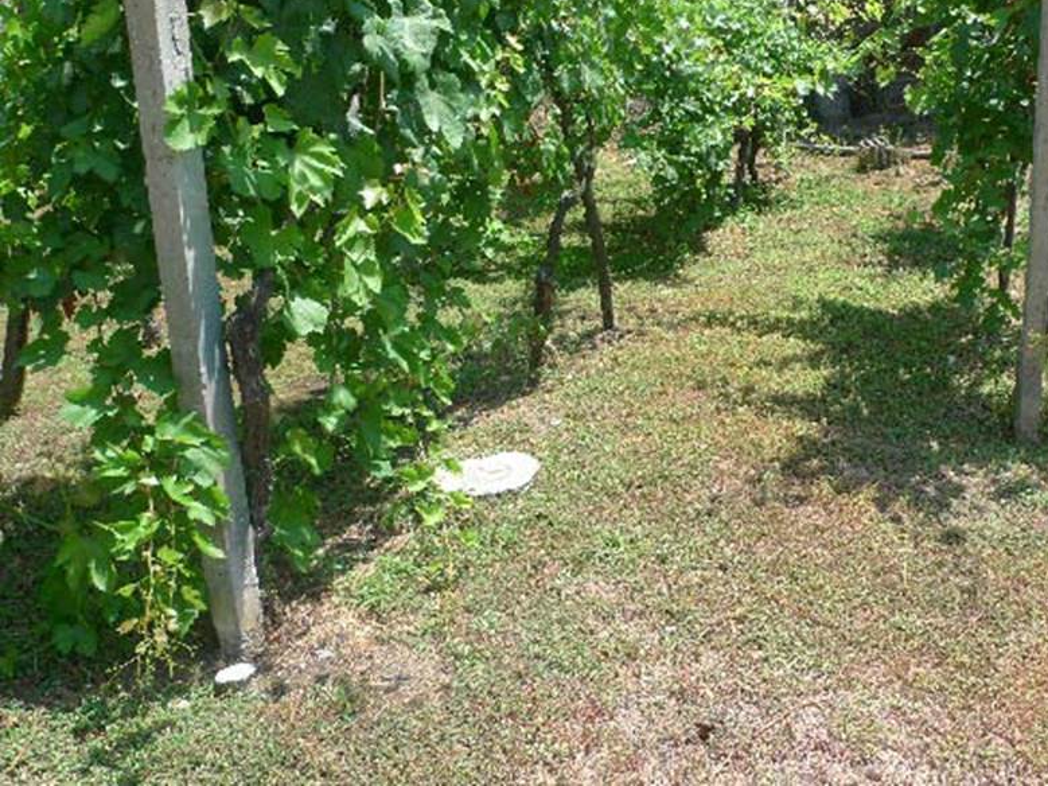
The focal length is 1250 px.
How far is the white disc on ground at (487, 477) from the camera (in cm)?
471.9
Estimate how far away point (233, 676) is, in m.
3.428
